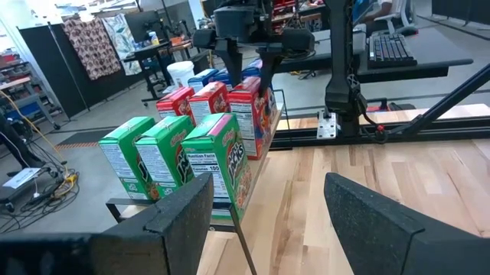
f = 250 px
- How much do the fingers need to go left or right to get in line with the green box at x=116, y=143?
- left by 18 cm
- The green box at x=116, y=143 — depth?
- 32 cm
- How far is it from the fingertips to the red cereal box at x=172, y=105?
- 36 cm
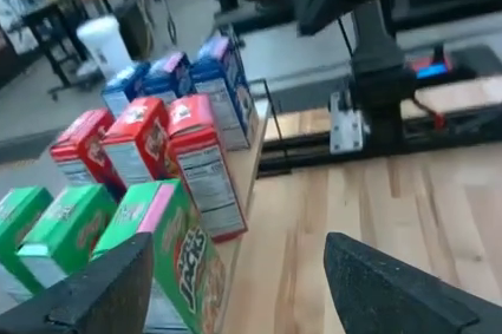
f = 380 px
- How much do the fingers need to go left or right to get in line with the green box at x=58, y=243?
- left by 11 cm
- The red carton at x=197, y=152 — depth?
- 32 cm
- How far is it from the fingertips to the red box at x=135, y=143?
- 26 cm
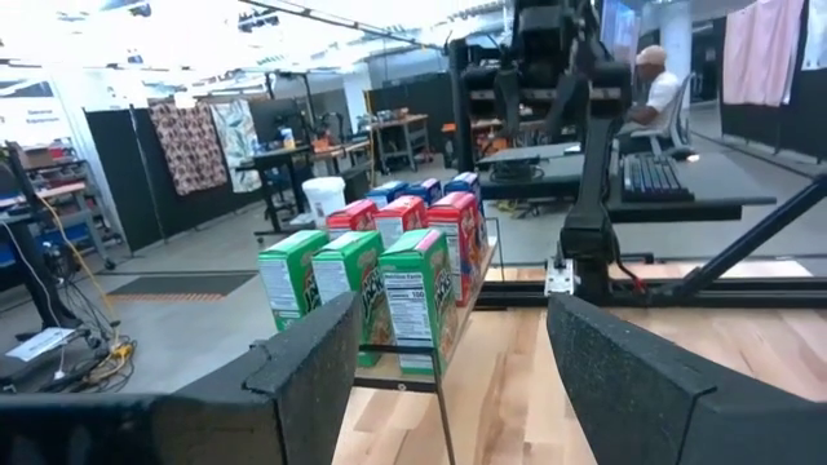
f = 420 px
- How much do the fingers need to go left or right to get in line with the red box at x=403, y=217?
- left by 3 cm
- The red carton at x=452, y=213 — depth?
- 47 cm
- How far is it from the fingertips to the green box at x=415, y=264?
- 24 cm
